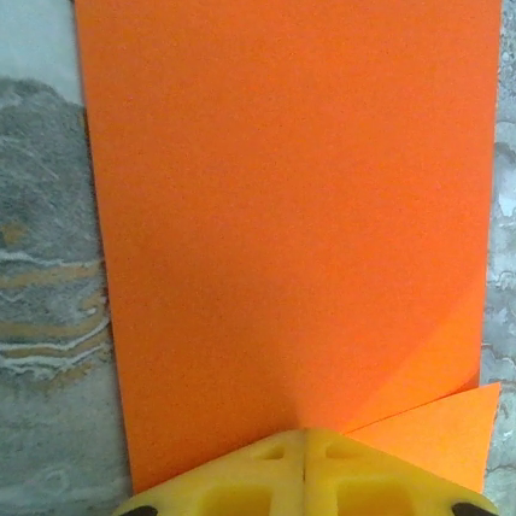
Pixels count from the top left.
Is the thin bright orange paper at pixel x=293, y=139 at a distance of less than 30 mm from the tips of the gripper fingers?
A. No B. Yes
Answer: A.
